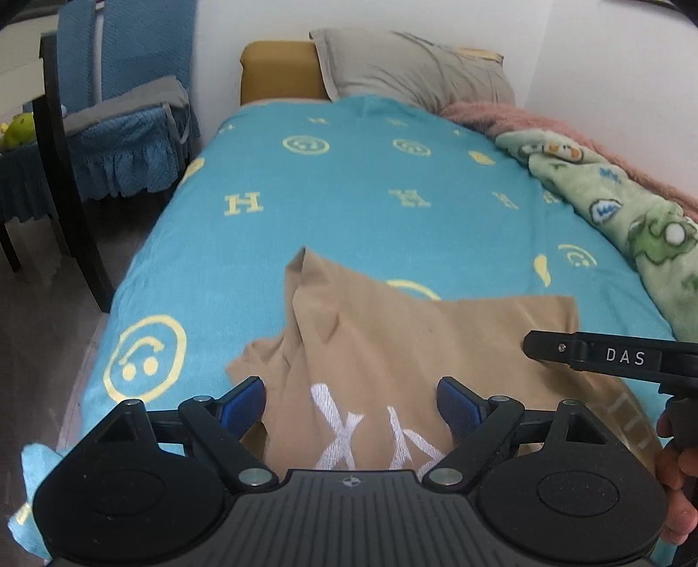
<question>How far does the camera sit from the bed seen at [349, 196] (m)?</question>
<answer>~0.374 m</answer>
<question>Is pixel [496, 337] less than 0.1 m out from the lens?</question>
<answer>no</answer>
